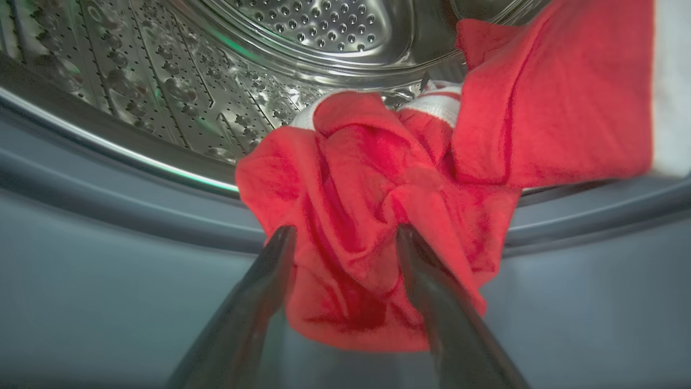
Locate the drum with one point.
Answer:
(324, 27)

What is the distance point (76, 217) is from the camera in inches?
4.34

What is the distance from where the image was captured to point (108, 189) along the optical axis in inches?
4.77

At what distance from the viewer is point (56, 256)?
0.098m

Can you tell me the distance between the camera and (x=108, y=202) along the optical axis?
11.9 centimetres

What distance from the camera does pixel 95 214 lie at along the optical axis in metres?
0.115

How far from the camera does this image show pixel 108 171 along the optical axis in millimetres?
125

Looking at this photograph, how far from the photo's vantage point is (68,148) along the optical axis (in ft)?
0.397
